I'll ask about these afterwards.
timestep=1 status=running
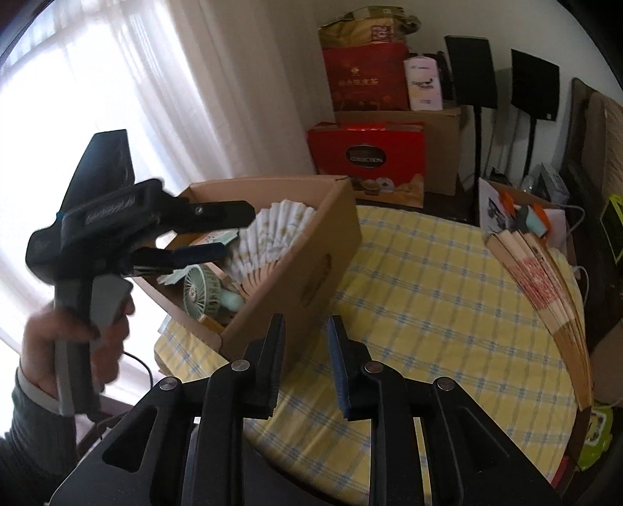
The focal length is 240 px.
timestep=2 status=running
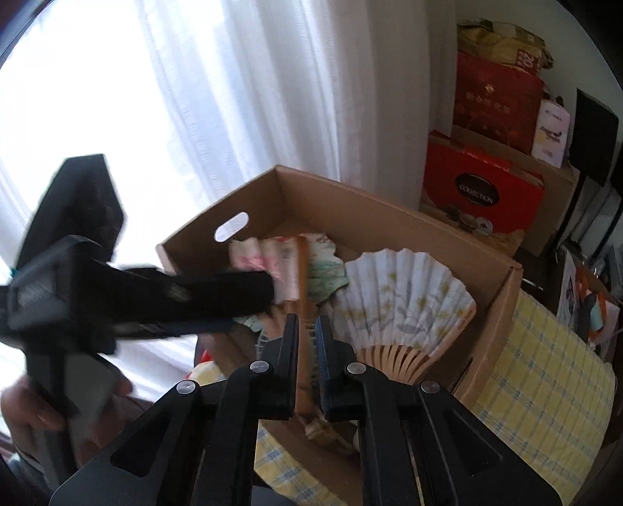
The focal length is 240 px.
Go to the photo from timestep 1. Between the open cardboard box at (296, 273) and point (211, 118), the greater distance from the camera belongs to point (211, 118).
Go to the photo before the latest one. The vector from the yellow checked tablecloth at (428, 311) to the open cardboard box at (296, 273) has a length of 16.6 cm.
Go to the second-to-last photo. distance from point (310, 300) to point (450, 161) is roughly 60.3 cm
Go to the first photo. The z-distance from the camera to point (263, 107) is 42.9 cm.
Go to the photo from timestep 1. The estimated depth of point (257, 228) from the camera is 36.8 cm.
